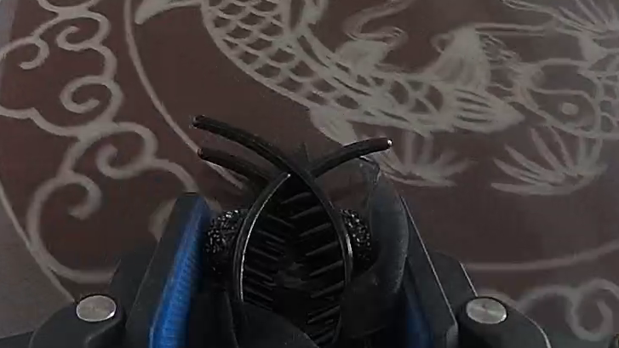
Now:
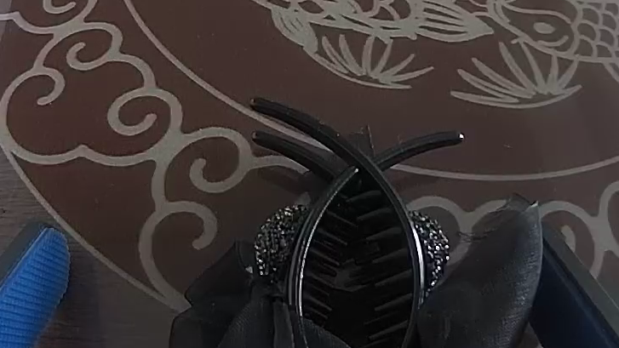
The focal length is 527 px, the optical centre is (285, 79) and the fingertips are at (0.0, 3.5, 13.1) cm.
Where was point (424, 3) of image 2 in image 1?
[456, 92]
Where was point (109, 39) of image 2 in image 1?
[142, 143]
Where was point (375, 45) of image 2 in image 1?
[414, 140]
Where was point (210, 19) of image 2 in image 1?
[245, 118]
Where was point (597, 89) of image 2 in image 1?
out of view
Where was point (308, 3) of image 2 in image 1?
[344, 98]
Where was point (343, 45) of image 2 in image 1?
[384, 143]
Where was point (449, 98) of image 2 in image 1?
[490, 190]
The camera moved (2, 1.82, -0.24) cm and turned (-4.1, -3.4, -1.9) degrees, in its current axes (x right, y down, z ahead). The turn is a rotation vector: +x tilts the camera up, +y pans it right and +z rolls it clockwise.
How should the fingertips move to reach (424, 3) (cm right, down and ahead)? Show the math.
In image 1: (456, 92)
Lens distortion: small
Without the rotation = (456, 92) rotated by (4.1, 3.4, 1.9) degrees = (491, 60)
Parallax in x = 491 − 424 = 67 px
Pixels from centre = 491 − 285 = 206 px
Depth = (focal length × move right − pixels from centre × move ahead) ÷ parallax = (527 × 2 − 206 × (-0.24)) ÷ 67 = (1054 − (-49.44)) ÷ 67 = 1103.44 ÷ 67 = 16.5 cm
Right of the camera ≈ 4.5 cm
Down from the camera ≈ -2.4 cm
Offset = (right, down, depth) − fingertips = (4.5, -2.4, 16.5) − (0.0, 3.5, 13.1) = (4.5, -5.9, 3.4) cm
Would closing now pinch that exact spot? no
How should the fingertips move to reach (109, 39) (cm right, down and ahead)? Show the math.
In image 1: (142, 143)
Lens distortion: small
Without the rotation = (142, 143) rotated by (4.1, 3.4, 1.9) degrees = (174, 100)
Parallax in x = 174 − 109 = 65 px
Pixels from centre = 174 − 285 = -111 px
Depth = (focal length × move right − pixels from centre × move ahead) ÷ parallax = (527 × 2 − (-111) × (-0.24)) ÷ 65 = (1054 − 26.64) ÷ 65 = 1027.36 ÷ 65 = 15.8 cm
Right of the camera ≈ -5.5 cm
Down from the camera ≈ -1.2 cm
Offset = (right, down, depth) − fingertips = (-5.5, -1.2, 15.8) − (0.0, 3.5, 13.1) = (-5.5, -4.7, 2.7) cm
Would closing now pinch that exact spot? no
